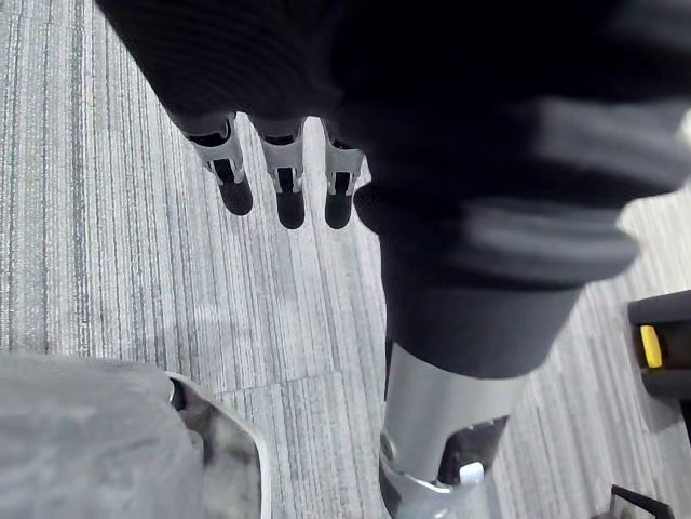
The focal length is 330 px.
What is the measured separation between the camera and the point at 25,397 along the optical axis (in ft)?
0.449

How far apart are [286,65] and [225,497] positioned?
376mm

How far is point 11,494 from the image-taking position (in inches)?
4.28

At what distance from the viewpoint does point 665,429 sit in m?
0.870

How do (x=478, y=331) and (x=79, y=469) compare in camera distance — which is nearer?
(x=478, y=331)

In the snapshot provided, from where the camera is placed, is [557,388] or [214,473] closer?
[214,473]

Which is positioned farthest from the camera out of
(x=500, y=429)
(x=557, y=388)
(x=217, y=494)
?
(x=557, y=388)

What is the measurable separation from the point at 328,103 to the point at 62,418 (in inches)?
6.51

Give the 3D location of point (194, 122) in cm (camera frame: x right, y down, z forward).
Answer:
(-4.9, -4.5, 10.1)

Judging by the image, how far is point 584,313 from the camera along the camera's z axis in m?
0.769

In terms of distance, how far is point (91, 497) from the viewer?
0.123 m

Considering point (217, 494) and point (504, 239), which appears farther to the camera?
point (217, 494)

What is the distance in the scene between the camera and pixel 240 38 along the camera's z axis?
0.061m

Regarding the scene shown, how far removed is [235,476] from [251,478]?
16 mm

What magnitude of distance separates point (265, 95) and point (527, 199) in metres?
0.060

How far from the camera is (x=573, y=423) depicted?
67.3 centimetres

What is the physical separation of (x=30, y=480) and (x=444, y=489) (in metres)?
0.143

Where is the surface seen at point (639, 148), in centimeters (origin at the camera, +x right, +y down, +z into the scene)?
(4.4, -1.9, 5.0)

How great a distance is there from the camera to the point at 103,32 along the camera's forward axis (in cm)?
36.6

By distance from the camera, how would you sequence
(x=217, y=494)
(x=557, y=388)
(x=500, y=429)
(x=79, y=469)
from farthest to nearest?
(x=557, y=388) > (x=217, y=494) > (x=79, y=469) > (x=500, y=429)

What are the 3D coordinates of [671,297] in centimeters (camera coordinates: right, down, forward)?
(87.0, 7.7, 89.6)

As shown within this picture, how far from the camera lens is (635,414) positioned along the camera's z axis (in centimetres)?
80.2
